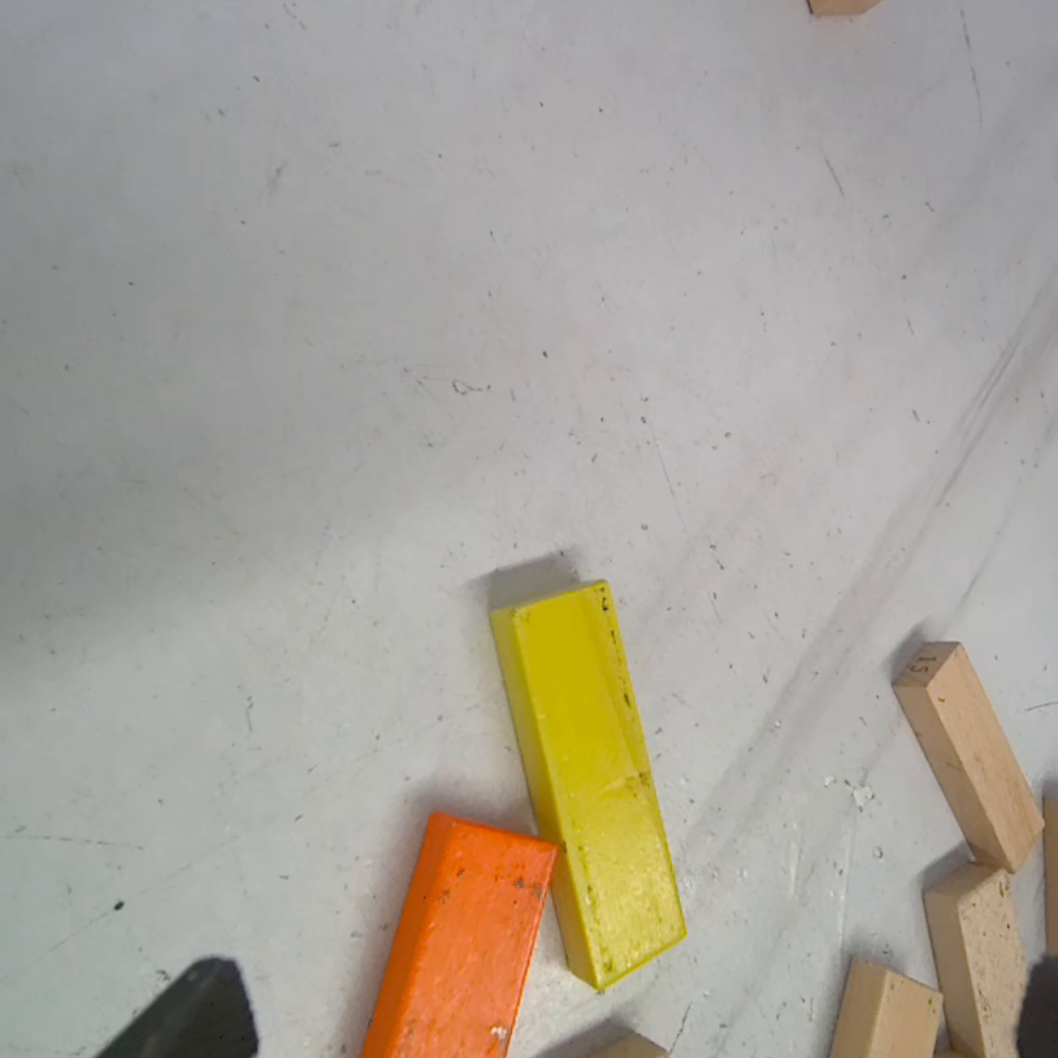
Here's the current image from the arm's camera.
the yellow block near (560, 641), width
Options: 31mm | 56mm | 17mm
31mm
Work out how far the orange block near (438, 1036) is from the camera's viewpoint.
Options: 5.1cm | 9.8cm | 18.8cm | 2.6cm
18.8cm
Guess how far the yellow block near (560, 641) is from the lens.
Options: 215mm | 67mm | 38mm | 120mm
215mm
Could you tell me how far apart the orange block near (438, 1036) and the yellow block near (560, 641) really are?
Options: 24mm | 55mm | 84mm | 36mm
84mm
